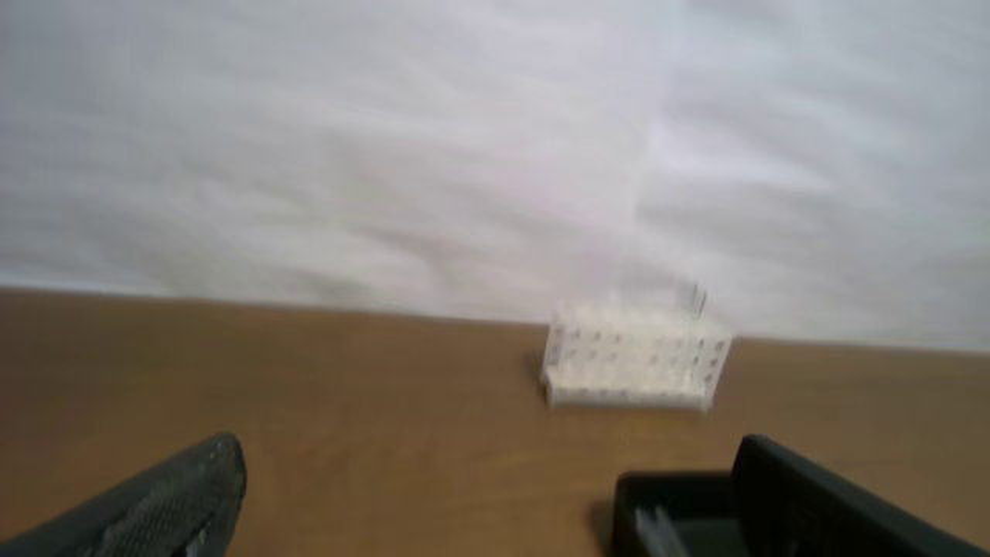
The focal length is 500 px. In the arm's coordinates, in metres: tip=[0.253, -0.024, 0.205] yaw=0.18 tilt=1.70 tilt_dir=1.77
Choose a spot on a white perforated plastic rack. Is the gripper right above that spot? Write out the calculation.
White perforated plastic rack: at (634, 356)
Spot straight below the gripper: below the picture
Offset right in the picture ≈ 0.150 m
Offset up in the picture ≈ 0.386 m
Picture right, in the arm's axes = (cos(yaw), sin(yaw)) = (cos(0.18), sin(0.18)) = (0.984, 0.179)
Picture up, in the arm's axes = (-sin(yaw), cos(yaw)) = (-0.179, 0.984)
Move = offset right × picture right + offset up × picture up = 0.150 × (0.984, 0.179) + 0.386 × (-0.179, 0.984) = (0.079, 0.407) m
Target = tip + move = (0.253, -0.024) + (0.079, 0.407) = (0.332, 0.383) m
Distance to move = √(0.079² + 0.407²) = 0.415 m
Lined up (within 0.02 m)? 0.415 ≥ 0.02, so no
